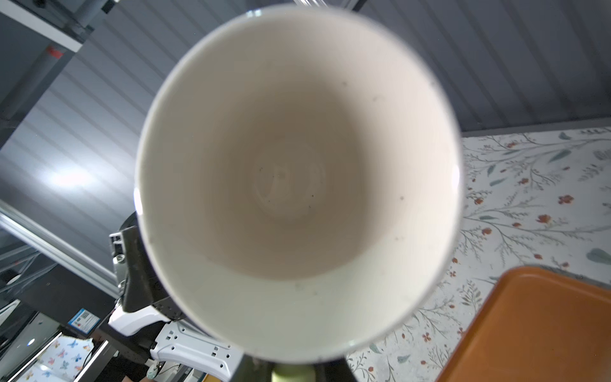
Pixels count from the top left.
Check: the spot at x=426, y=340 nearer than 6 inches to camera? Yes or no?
No.
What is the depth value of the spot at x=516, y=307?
11.8 inches.
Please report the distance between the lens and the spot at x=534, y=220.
13.7 inches.
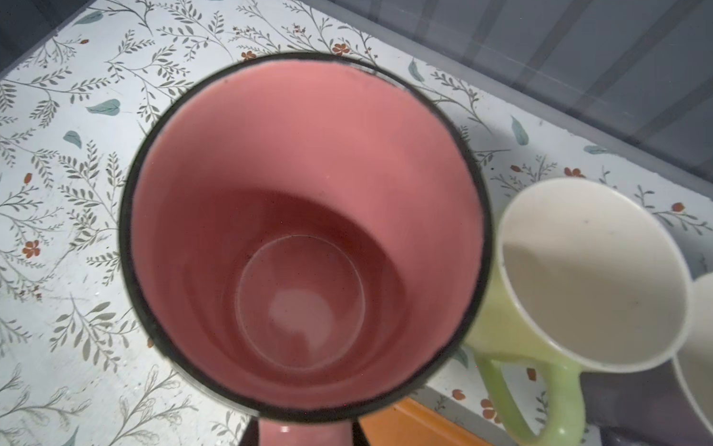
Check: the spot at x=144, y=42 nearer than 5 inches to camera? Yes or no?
No.
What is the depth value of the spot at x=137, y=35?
12.1 inches.
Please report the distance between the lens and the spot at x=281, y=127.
3.9 inches.
